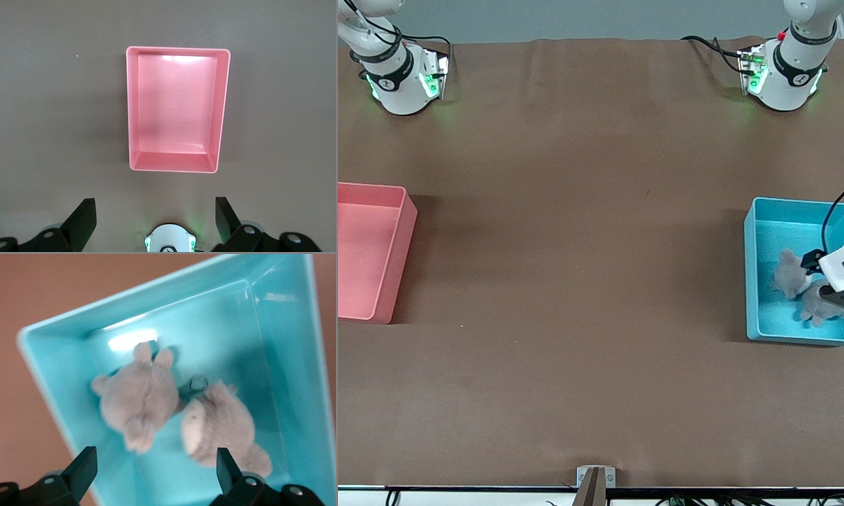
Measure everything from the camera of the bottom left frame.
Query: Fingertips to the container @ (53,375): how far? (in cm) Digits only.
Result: 13.0
